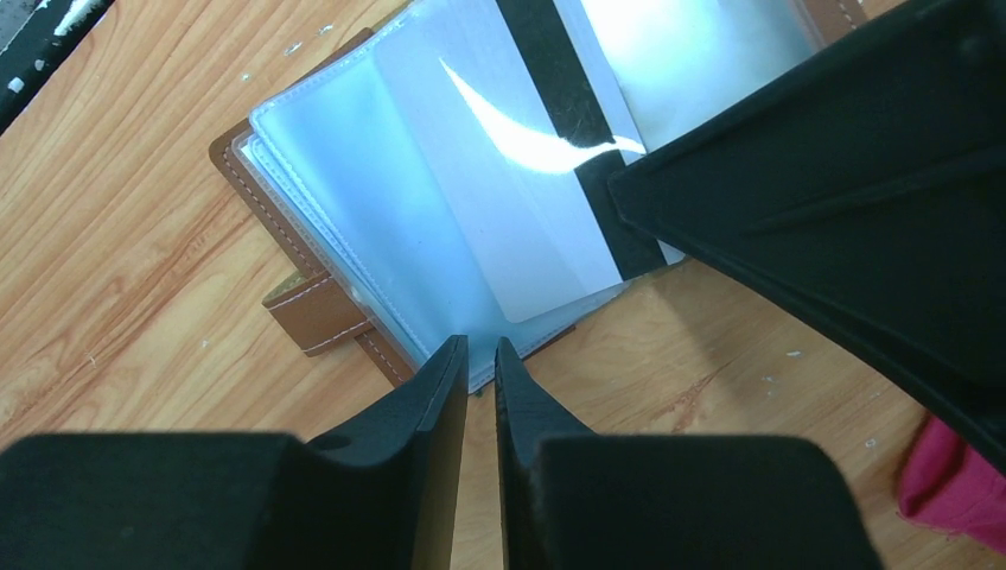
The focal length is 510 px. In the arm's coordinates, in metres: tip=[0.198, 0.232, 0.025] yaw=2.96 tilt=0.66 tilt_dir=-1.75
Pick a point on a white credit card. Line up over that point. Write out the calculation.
White credit card: at (522, 202)
Spot straight below the gripper: (478, 344)
Error right in the picture ≈ 0.012 m
Error up in the picture ≈ 0.042 m
Picture right, in the arm's axes = (cos(yaw), sin(yaw)) = (cos(2.96), sin(2.96)) = (-0.984, 0.181)
Picture up, in the arm's axes = (-sin(yaw), cos(yaw)) = (-0.181, -0.984)
Move = error right × picture right + error up × picture up = 0.012 × (-0.984, 0.181) + 0.042 × (-0.181, -0.984) = (-0.019, -0.039) m
New position = tip + move = (0.198, 0.232) + (-0.019, -0.039) = (0.179, 0.193) m
Distance to move = √((-0.019)² + (-0.039)²) = 0.043 m
Lined up before moving (within 0.02 m)? 0.043 ≥ 0.02, so no
